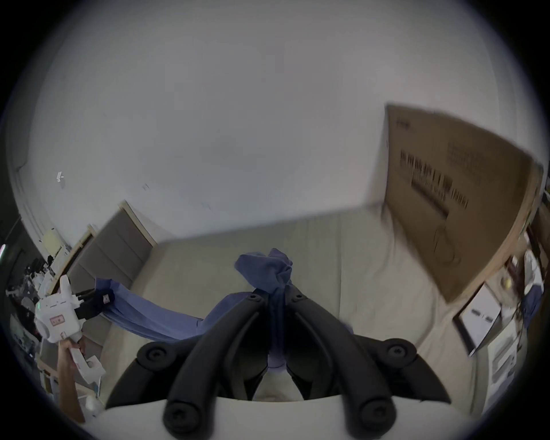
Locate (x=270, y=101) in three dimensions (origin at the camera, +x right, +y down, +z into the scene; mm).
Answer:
(-17, -435, 493)

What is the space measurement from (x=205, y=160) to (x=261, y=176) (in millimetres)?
258

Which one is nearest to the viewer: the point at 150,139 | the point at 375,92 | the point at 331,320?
the point at 331,320

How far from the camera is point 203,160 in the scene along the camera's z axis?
641 millimetres

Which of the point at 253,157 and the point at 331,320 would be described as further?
the point at 253,157

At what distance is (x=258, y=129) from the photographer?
0.562 m

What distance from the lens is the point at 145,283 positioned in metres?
0.659

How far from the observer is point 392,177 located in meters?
0.604

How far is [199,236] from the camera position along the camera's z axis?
0.872 m

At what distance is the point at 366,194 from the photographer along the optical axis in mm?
709

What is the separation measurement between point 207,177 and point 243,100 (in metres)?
0.373

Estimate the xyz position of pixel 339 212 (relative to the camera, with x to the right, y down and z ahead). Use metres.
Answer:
(0.306, -0.036, 0.736)

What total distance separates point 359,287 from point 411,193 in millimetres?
417

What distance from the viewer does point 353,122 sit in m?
0.517

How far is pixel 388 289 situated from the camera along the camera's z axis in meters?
0.390

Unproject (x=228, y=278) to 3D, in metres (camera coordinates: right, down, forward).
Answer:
(-0.180, 0.224, 0.589)

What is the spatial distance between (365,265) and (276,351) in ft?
1.672

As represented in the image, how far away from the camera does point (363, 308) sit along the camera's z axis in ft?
1.236

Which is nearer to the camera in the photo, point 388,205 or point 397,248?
point 397,248

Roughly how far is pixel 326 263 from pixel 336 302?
0.495ft

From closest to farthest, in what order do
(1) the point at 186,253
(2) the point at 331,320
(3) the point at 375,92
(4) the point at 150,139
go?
1. (2) the point at 331,320
2. (3) the point at 375,92
3. (4) the point at 150,139
4. (1) the point at 186,253

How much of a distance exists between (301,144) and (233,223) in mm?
516

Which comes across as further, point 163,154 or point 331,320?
point 163,154
